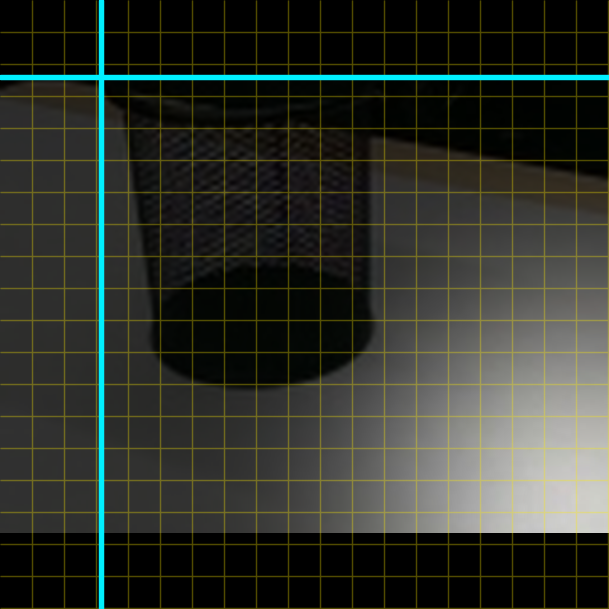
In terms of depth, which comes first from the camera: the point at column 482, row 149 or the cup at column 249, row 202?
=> cup at column 249, row 202
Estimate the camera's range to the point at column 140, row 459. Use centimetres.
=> 32.5
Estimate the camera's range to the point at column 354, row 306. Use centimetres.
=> 36.5
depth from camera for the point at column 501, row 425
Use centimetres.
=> 33.1
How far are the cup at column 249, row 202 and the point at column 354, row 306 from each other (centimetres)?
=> 6.1
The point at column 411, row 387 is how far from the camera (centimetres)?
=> 35.4
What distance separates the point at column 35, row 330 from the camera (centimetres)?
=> 40.3
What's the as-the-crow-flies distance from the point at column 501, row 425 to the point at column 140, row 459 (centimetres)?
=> 11.6
